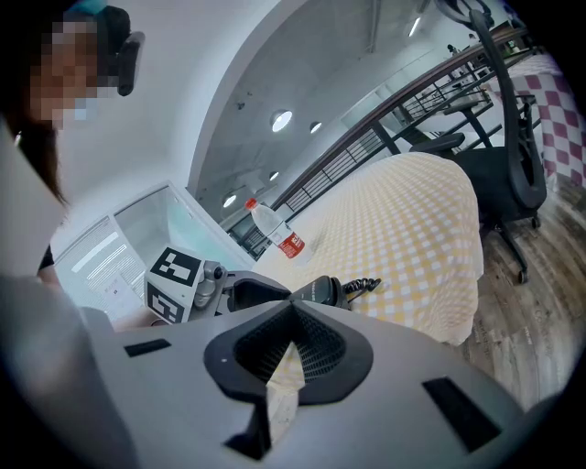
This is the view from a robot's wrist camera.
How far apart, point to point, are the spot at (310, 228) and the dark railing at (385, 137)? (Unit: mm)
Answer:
851mm
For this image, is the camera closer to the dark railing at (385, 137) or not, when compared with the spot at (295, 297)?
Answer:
no
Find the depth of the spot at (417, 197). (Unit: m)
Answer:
0.213m
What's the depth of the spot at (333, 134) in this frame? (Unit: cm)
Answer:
510.5cm
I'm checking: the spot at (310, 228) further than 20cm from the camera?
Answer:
yes
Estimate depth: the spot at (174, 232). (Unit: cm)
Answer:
157.2cm
